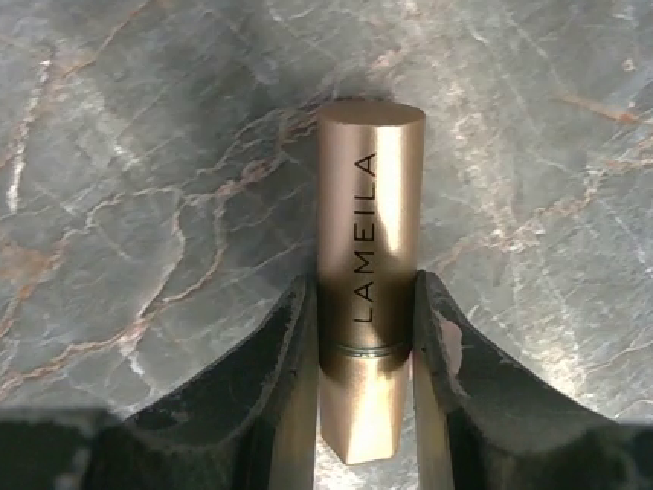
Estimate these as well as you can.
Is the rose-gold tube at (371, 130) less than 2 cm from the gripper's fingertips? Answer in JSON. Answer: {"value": false}
